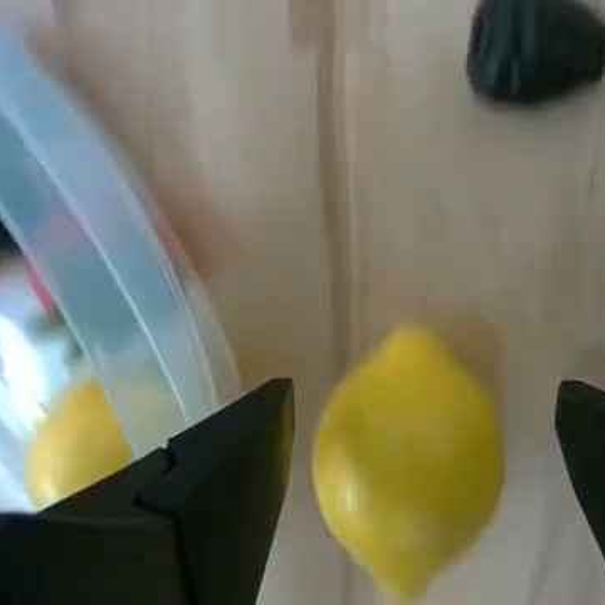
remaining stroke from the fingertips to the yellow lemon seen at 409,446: 7 mm
